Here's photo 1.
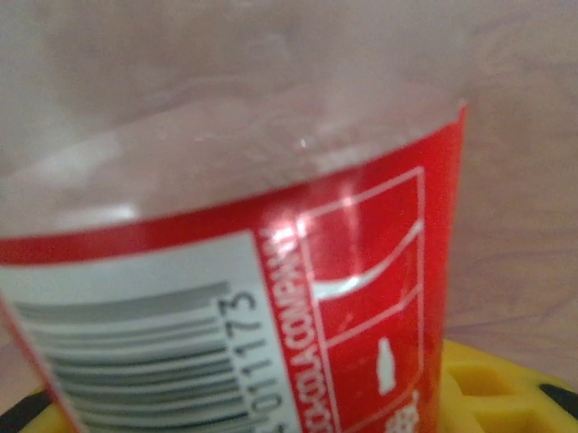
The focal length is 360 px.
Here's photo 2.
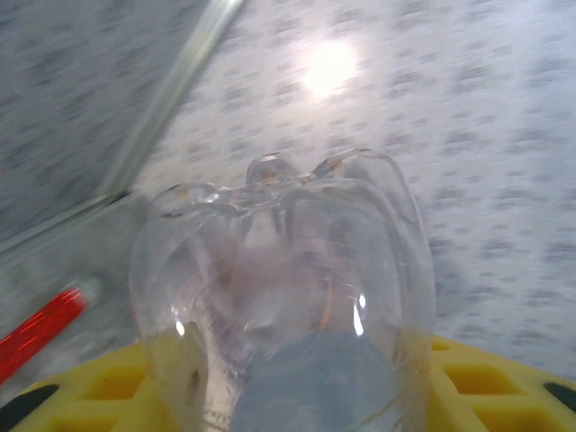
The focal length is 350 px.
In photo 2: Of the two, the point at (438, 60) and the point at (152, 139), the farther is the point at (152, 139).
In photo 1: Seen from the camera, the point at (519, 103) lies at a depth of 23.8 cm.
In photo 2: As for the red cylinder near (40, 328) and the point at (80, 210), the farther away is the point at (80, 210).
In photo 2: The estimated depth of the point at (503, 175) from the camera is 50.0 cm.
